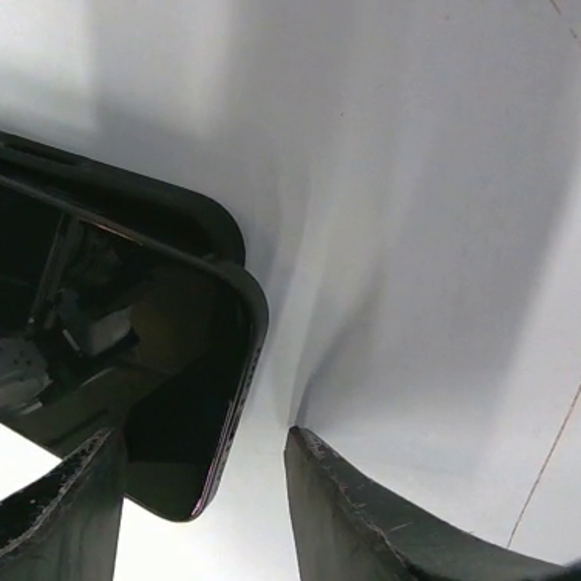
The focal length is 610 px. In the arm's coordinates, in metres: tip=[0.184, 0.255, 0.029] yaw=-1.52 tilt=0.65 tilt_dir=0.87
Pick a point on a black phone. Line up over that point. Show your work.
Black phone: pixel (70, 292)
Where the gripper would land: (202, 439)
Error right in the picture ≈ -0.037 m
Error up in the picture ≈ 0.031 m
Picture right, in the arm's axes = (cos(yaw), sin(yaw)) = (cos(-1.52), sin(-1.52)) = (0.051, -0.999)
Picture up, in the arm's axes = (-sin(yaw), cos(yaw)) = (0.999, 0.051)
Move = error right × picture right + error up × picture up = -0.037 × (0.051, -0.999) + 0.031 × (0.999, 0.051) = (0.029, 0.039) m
Target = tip + move = (0.184, 0.255) + (0.029, 0.039) = (0.213, 0.294) m
Length of the move = √(0.029² + 0.039²) = 0.049 m
Lined up before the move (within 0.02 m)? 0.049 ≥ 0.02, so no
